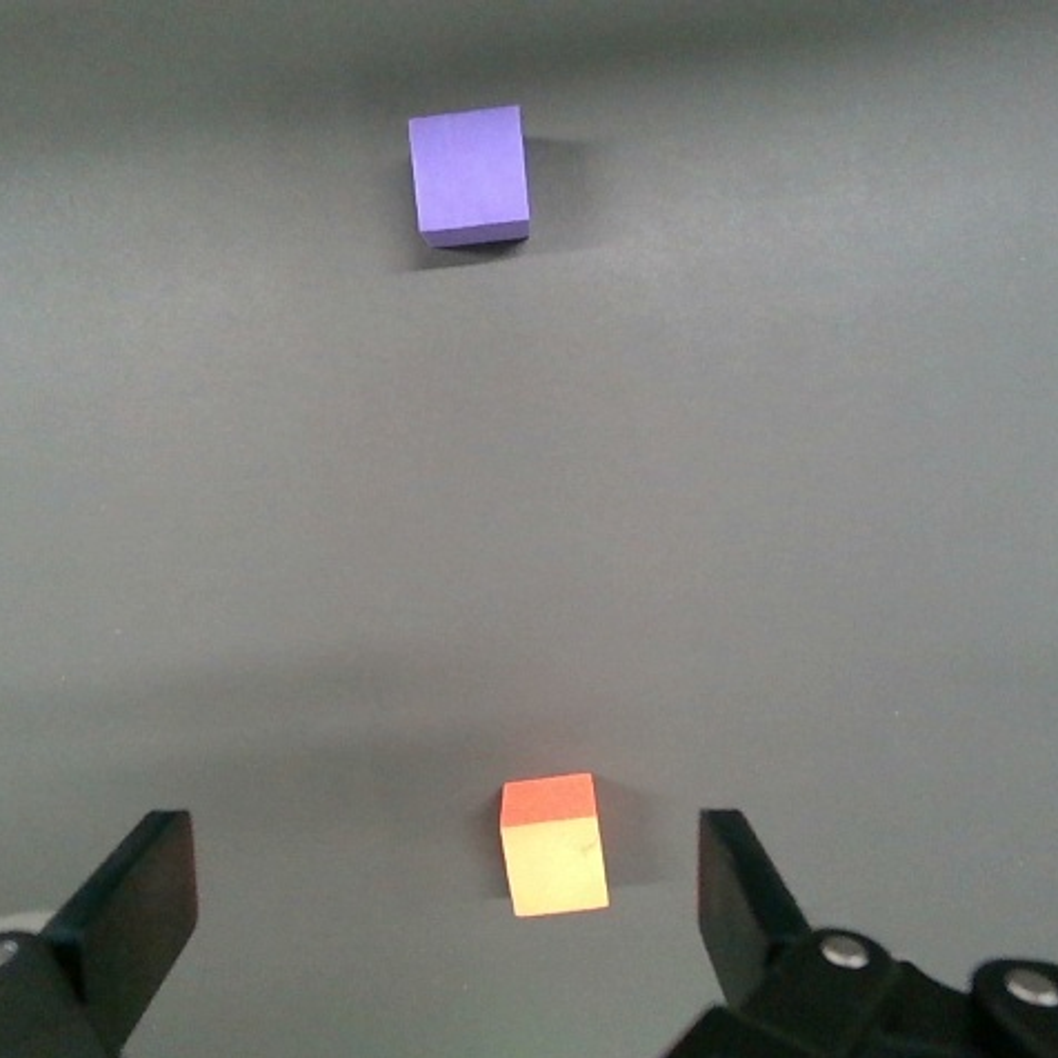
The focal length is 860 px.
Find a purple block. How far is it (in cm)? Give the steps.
Location: (467, 154)
Opposite edges: (463, 113), (476, 243)
Apparent span = sqrt((476 - 463)**2 + (243 - 113)**2) = 131 px
True span ~ 6.8 cm
Depth = focal length * true span / apparent span = 860 * 6.8 / 131 = 44.6 cm
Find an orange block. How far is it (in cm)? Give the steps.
Location: (552, 843)
Opposite edges: (543, 780), (560, 912)
Apparent span = sqrt((560 - 543)**2 + (912 - 780)**2) = 133 px
True span ~ 8.3 cm
Depth = focal length * true span / apparent span = 860 * 8.3 / 133 = 53.7 cm
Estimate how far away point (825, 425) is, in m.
0.54
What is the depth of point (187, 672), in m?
0.59
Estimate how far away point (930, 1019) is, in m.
0.10
